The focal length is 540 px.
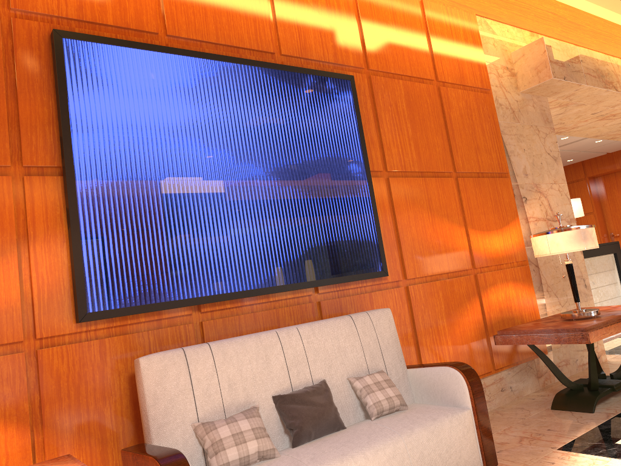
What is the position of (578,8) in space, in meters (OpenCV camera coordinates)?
(3.30, -2.50, 6.62)

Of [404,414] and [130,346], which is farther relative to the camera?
[404,414]

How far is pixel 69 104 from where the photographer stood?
265 centimetres

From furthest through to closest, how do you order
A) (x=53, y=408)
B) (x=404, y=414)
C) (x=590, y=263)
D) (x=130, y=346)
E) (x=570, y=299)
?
(x=590, y=263)
(x=570, y=299)
(x=404, y=414)
(x=130, y=346)
(x=53, y=408)

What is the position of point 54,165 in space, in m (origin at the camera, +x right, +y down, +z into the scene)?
(-1.24, -0.22, 2.60)

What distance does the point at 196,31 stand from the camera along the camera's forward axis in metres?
3.24

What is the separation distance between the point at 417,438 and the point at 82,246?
1856 mm

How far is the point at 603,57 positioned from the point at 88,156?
5.56 meters

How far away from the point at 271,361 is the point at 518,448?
5.43 ft

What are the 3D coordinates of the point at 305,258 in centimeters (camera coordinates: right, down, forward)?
(-3, 29, 329)

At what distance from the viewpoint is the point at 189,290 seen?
9.23 ft

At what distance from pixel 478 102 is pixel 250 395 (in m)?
3.42

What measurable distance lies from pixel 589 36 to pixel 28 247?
21.9 feet

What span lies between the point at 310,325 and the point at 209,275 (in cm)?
62

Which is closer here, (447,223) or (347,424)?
(347,424)

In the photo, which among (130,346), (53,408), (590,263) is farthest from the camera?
(590,263)

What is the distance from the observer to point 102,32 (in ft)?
9.46

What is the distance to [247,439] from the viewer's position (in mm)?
2365

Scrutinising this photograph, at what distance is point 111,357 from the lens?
2.57m

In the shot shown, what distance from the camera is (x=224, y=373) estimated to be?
2583mm

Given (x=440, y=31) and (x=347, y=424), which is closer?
(x=347, y=424)

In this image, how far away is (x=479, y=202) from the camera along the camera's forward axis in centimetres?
453

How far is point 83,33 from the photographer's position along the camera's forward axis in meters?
2.82
